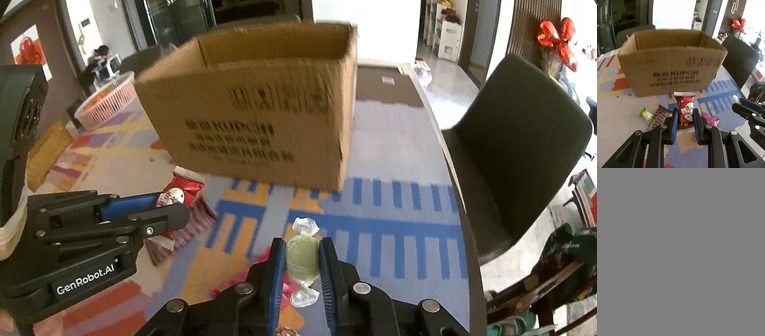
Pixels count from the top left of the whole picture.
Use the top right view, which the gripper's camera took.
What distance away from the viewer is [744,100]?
12.7cm

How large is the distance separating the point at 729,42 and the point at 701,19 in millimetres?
3061

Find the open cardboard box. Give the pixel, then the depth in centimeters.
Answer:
(671,73), 18.0 centimeters

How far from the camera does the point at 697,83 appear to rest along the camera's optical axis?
0.232 m

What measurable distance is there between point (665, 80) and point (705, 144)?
159mm

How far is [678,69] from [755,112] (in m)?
0.167

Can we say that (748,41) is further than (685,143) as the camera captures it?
Yes

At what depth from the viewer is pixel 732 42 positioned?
0.567m

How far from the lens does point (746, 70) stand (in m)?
0.494

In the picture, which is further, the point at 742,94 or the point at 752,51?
the point at 752,51

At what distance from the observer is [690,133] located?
0.178m

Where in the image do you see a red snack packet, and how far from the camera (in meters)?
(686, 112), 0.107 meters

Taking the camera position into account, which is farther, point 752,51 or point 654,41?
point 752,51

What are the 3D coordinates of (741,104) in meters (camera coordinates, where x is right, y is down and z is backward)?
(0.119, 0.038, -0.131)

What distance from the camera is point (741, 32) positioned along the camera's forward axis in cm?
156.6

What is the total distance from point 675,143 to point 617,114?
0.613 ft

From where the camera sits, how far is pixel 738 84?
57.5 cm

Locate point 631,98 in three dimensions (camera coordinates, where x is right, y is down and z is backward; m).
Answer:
(-0.154, 0.043, -0.224)

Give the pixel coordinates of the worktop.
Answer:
[612,119]

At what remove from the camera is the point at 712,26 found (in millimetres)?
2491
